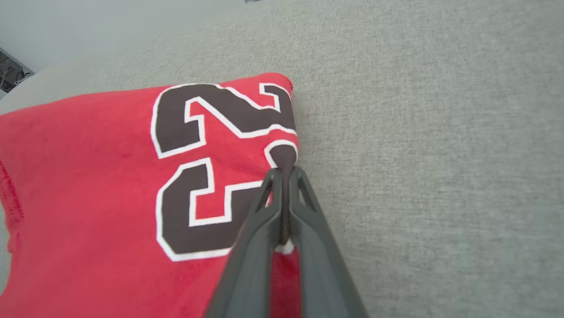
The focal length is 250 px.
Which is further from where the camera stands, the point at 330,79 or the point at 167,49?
the point at 167,49

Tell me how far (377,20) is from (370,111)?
0.092 metres

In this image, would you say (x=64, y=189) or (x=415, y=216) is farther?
(x=64, y=189)

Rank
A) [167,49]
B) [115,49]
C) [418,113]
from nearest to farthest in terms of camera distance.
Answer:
[418,113] < [167,49] < [115,49]

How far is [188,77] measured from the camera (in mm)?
221

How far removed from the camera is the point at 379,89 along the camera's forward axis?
5.95 inches

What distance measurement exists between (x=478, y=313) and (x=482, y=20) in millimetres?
173

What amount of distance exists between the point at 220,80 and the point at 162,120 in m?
0.076

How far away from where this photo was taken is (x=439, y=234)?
105mm

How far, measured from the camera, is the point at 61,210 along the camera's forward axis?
144mm

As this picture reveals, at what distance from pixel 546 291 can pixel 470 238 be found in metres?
0.029

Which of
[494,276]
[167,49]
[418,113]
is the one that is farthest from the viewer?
[167,49]

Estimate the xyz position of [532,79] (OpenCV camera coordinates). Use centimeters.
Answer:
(13.2, -4.2, 12.8)

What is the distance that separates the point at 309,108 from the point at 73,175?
153 mm

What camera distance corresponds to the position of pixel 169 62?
25.1 cm

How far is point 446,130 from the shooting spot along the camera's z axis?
12.6cm

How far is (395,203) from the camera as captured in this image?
4.57 inches

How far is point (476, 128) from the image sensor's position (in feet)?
0.403

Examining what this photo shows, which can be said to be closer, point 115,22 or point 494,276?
point 494,276

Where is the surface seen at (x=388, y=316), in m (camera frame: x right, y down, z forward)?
(0.042, 0.061, 0.097)

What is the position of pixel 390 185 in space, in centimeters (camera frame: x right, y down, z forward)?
(5.2, 1.3, 12.1)

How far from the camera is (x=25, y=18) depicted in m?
0.728

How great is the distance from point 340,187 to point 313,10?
182 mm
